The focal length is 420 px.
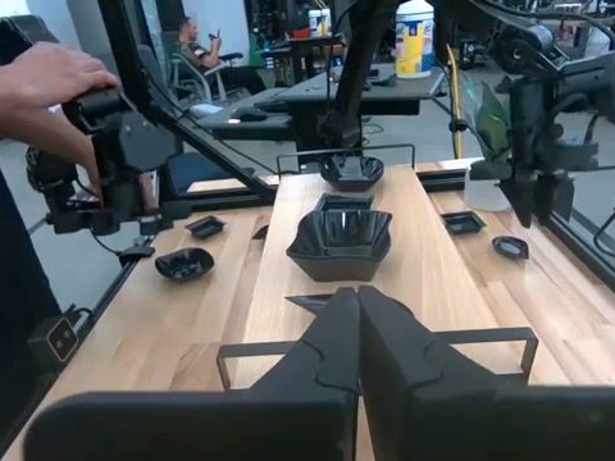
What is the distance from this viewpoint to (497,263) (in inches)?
24.71

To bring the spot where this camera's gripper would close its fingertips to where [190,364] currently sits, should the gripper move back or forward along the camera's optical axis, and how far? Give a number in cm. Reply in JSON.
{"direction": "forward", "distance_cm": 40.3}

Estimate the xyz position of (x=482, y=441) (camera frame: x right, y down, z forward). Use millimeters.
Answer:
(18, 22, 43)

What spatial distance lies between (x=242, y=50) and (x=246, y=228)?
465.5 centimetres

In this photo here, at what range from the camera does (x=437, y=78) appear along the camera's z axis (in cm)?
122.0

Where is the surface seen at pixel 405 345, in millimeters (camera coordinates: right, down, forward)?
(17, 20, 73)

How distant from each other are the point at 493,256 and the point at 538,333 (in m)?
0.172

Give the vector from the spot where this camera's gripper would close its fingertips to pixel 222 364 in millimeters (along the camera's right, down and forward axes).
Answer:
(-69, 67, 162)

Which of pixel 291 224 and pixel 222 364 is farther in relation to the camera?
pixel 291 224

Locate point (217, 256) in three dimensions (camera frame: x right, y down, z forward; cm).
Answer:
(-15.7, 4.6, 72.7)

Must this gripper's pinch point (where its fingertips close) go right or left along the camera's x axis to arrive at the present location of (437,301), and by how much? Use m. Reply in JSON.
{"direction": "right", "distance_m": 0.094}

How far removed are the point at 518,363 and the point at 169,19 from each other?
18.076ft

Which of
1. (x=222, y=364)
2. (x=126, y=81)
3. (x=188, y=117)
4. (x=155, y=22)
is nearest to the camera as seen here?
(x=222, y=364)

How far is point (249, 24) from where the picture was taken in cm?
477.2

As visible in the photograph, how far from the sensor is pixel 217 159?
2.809ft

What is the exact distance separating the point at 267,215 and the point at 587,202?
240.0cm

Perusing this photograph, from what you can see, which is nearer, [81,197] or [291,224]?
[291,224]

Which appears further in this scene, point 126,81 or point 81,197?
point 81,197

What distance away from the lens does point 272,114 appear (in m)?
1.349

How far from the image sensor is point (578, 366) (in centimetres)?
44.3

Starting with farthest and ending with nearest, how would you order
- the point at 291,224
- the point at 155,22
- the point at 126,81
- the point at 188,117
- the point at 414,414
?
the point at 155,22
the point at 188,117
the point at 126,81
the point at 291,224
the point at 414,414

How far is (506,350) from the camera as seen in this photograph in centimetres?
28.7

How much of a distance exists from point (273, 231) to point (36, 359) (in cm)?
33.6

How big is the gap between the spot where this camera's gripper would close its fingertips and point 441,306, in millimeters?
250

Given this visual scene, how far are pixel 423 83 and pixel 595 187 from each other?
6.947ft

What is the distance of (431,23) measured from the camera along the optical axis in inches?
46.49

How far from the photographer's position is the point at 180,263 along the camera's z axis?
677 mm
